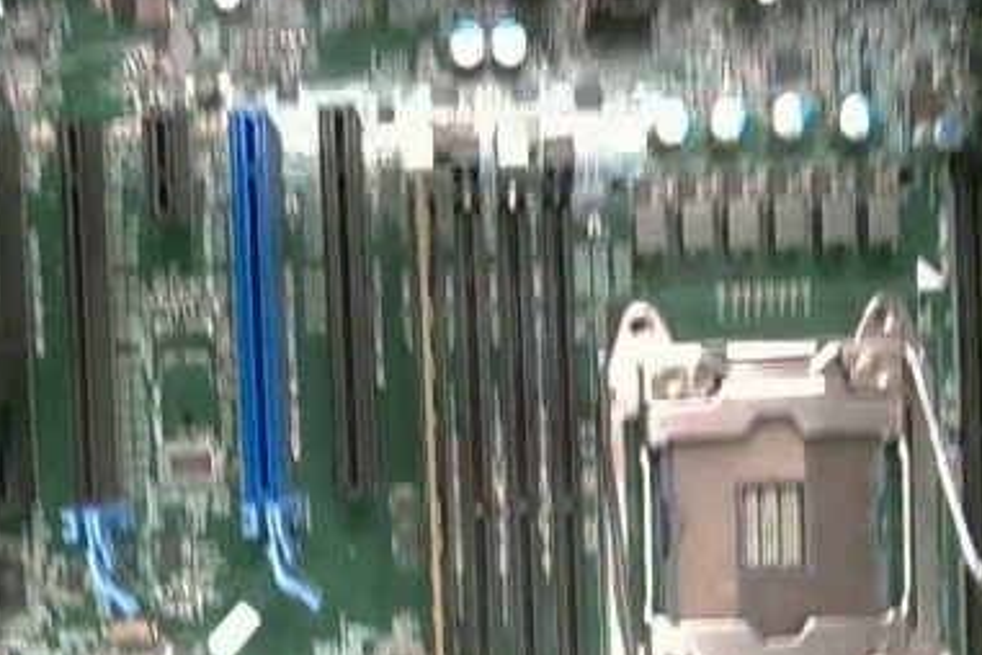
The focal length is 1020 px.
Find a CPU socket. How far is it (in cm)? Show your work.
Pixel: (774, 517)
Edges: (608, 521), (938, 516)
Size in the image = sqrt((938 - 608)^2 + (521 - 516)^2) = 330 px
True size ≈ 7.6 cm
Depth = focal length * true size / size in the image = 1020 * 7.6 / 330 = 23.5 cm
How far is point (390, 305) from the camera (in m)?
0.24
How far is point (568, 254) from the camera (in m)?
0.23
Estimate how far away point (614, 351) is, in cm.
23.6
